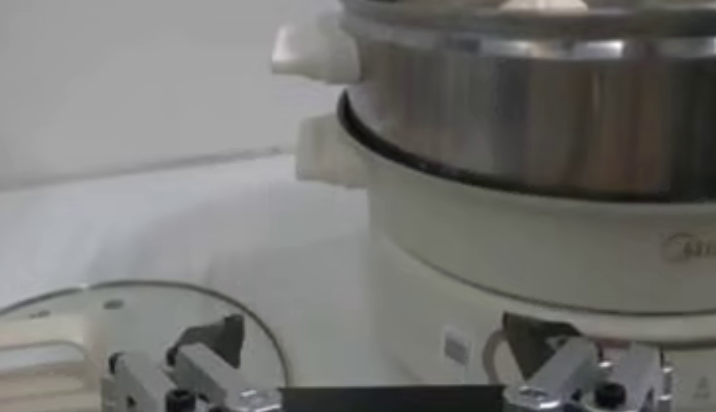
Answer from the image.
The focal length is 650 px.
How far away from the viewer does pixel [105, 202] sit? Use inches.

Depth: 25 inches.

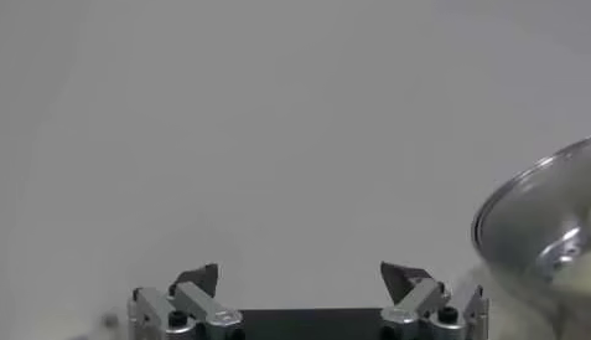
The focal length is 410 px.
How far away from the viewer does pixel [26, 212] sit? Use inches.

Depth: 24 inches.

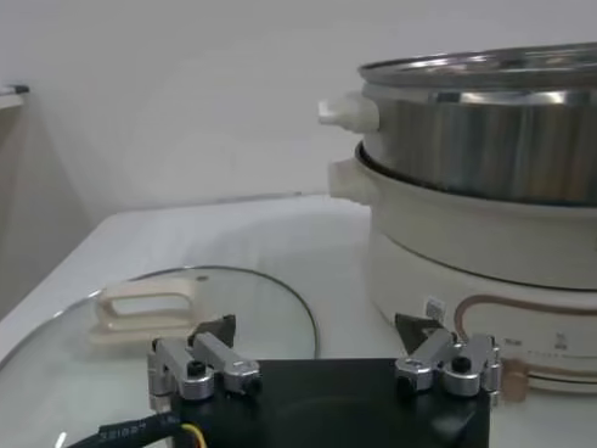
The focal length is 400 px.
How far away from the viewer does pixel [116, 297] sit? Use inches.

Depth: 13 inches.

